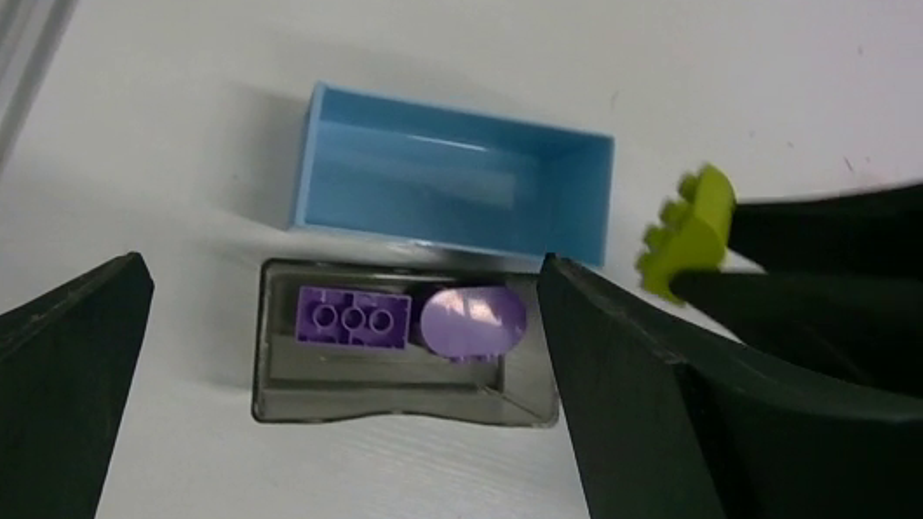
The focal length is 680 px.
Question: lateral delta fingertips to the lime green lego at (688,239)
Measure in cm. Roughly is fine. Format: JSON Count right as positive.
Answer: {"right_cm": 12}

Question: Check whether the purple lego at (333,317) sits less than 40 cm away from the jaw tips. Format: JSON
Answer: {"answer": true}

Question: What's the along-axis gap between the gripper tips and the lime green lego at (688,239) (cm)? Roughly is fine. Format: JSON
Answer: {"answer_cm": 6}

